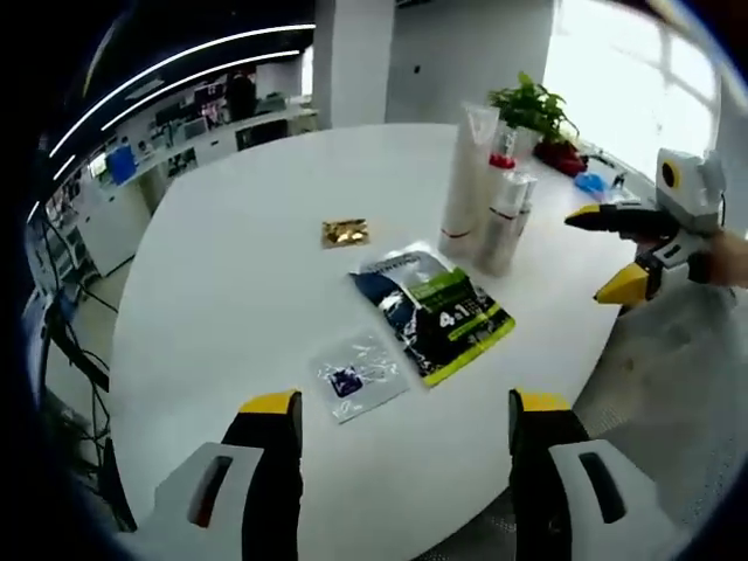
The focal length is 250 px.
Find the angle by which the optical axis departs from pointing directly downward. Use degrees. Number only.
45

